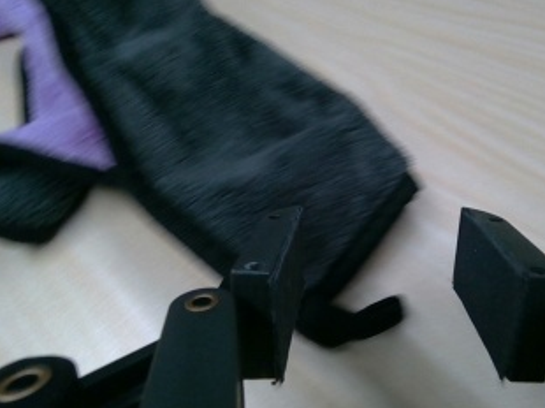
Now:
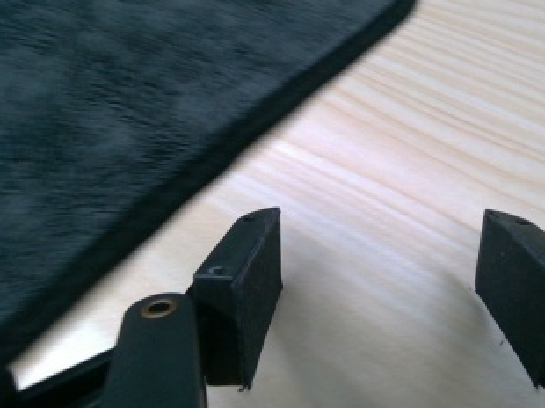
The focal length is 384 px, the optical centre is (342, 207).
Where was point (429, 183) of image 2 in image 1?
out of view
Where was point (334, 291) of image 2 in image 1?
hidden
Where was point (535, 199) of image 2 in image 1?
out of view
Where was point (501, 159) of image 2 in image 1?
out of view
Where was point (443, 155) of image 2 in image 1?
out of view
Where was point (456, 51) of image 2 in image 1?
out of view
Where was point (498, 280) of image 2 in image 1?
on the gripper
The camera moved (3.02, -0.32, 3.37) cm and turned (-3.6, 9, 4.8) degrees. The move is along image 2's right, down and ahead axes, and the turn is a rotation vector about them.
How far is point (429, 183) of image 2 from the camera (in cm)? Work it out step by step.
In image 1: out of view, so can't triangulate
Depth ~ 13.0 cm
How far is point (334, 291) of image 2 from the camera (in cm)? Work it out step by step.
In image 1: hidden, so can't triangulate
Depth ~ 11.0 cm
